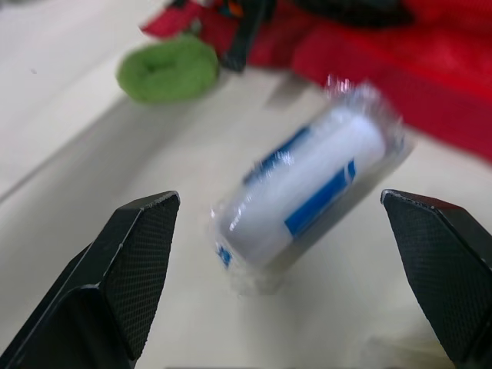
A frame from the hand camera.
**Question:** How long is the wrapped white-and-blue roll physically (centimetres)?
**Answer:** It's 11.6 centimeters long.

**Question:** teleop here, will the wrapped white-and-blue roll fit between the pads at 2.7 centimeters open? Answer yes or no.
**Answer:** No

